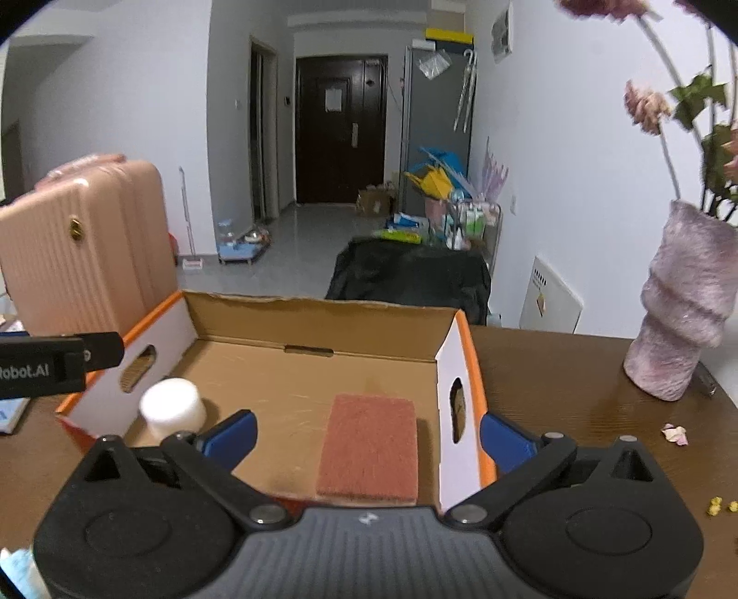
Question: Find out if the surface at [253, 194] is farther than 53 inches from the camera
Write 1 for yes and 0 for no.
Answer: 1

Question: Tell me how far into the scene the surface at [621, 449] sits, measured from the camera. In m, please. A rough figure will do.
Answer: approximately 0.07 metres

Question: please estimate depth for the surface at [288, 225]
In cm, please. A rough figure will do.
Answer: approximately 358 centimetres

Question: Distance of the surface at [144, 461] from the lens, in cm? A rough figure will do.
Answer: approximately 7 centimetres

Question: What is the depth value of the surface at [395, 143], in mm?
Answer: approximately 3939 millimetres

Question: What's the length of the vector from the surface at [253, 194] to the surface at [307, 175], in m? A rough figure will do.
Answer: approximately 1.29 metres

